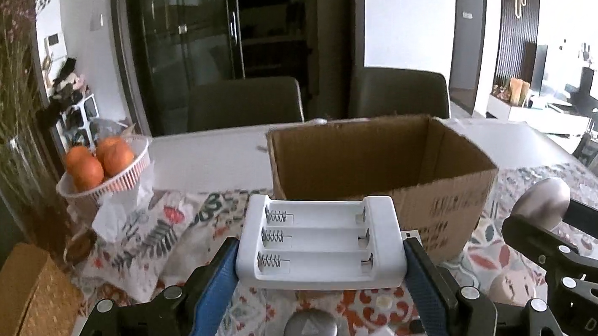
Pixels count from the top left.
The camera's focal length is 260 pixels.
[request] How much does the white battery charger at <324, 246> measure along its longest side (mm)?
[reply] Around 72 mm, longest side.
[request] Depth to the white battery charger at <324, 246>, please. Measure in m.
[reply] It's 0.12 m away.
